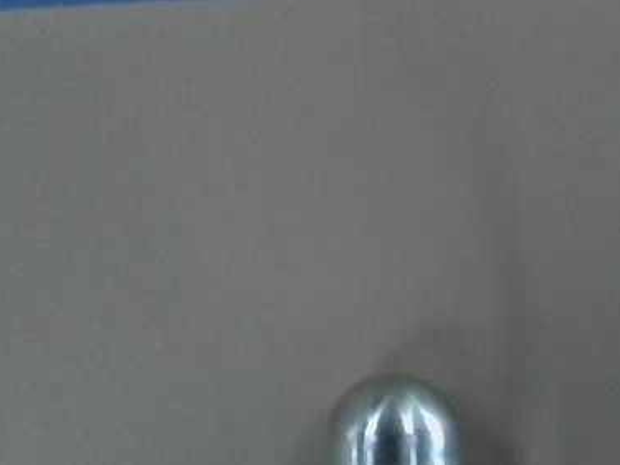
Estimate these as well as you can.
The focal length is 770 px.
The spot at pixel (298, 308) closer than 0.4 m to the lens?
Yes.

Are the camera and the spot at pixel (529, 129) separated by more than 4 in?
Yes.

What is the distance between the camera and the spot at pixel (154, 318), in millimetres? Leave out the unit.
164

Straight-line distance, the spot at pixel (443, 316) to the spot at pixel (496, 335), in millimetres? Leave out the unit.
11

